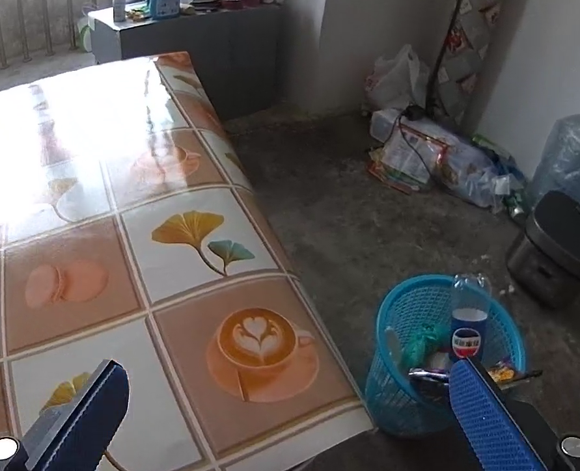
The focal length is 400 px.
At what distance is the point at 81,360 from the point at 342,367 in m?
0.150

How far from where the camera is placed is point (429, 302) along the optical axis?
636 millimetres

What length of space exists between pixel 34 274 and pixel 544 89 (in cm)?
148.7

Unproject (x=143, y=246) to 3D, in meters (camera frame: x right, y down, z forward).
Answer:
(-0.099, 0.007, 0.258)

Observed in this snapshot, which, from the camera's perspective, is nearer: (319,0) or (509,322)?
(509,322)

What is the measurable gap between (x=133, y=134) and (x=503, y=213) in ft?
3.696

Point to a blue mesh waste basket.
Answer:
[388,400]

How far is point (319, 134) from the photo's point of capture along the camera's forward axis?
1.313m

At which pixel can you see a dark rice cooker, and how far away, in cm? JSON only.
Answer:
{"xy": [560, 247], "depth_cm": 76.2}

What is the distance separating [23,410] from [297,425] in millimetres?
147

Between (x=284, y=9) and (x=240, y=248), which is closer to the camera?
(x=240, y=248)

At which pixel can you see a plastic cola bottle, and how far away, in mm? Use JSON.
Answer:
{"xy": [469, 319], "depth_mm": 565}

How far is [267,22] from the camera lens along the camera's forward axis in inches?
46.04

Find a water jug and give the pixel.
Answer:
[577,156]

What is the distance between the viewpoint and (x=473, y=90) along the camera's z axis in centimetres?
137.9

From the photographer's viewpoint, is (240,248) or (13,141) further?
(13,141)

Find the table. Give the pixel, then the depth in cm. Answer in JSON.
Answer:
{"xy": [53, 231], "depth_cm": 26.1}

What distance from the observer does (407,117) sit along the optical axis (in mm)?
1274

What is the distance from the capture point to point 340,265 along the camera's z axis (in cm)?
90.0

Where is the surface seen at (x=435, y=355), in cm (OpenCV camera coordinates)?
(24.5, 20.0, 62.2)

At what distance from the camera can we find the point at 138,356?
7.81 inches

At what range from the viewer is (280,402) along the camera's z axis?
190 millimetres
